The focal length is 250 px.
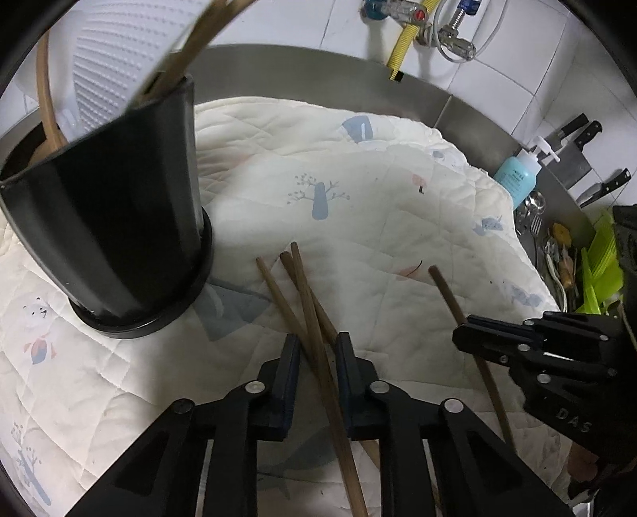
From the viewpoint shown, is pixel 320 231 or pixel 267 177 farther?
pixel 267 177

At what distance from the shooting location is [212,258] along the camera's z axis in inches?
5.68

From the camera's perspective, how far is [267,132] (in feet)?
0.701

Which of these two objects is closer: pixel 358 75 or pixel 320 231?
pixel 320 231

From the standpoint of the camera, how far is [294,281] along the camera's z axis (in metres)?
0.151

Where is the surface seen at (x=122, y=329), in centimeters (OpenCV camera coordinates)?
(-10.6, 2.9, 9.9)

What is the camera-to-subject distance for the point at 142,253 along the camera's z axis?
0.267 feet

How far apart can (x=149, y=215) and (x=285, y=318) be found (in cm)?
9.1

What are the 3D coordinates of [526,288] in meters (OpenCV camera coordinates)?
(0.253, 0.014, 0.218)

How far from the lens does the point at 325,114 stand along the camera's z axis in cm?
23.6

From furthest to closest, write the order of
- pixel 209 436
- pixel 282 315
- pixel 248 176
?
1. pixel 248 176
2. pixel 282 315
3. pixel 209 436

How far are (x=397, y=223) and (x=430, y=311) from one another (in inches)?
3.37

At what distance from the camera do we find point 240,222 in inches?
6.61

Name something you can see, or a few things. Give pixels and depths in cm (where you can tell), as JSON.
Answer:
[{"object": "blue bottle", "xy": [517, 175], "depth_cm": 27.1}, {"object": "black utensil holder", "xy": [115, 238], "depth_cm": 6.5}, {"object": "green rack", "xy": [601, 262]}, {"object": "single dark chopstick", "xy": [450, 302], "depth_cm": 17.3}, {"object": "white rice paddle", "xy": [119, 55]}]

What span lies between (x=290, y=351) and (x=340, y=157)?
0.715ft

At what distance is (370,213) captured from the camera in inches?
8.11

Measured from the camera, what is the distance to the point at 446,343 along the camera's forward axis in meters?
0.152

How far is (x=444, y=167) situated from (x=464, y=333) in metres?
0.274
